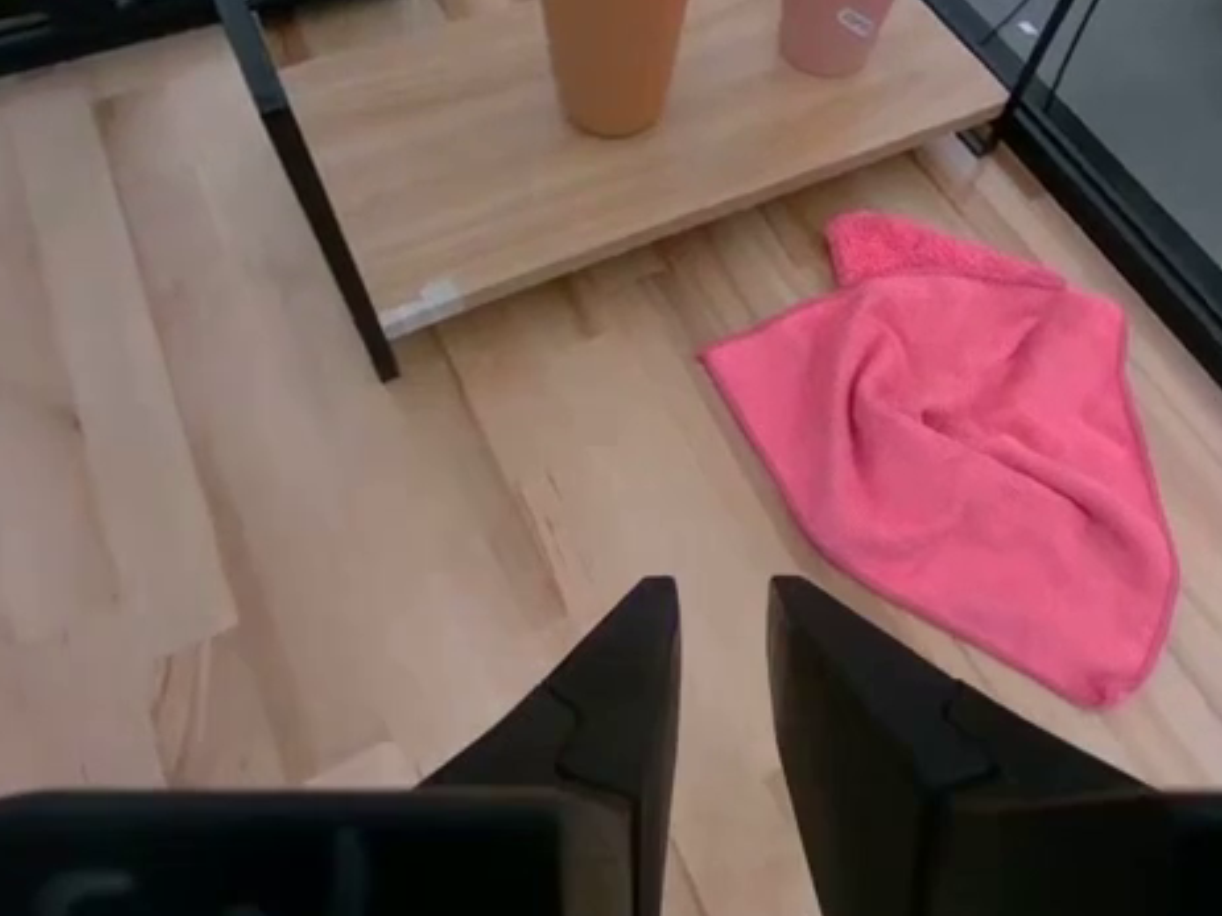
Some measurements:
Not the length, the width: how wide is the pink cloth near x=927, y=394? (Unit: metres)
Somewhere near 0.234 m.
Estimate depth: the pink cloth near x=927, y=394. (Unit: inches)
17.6 in, roughly.
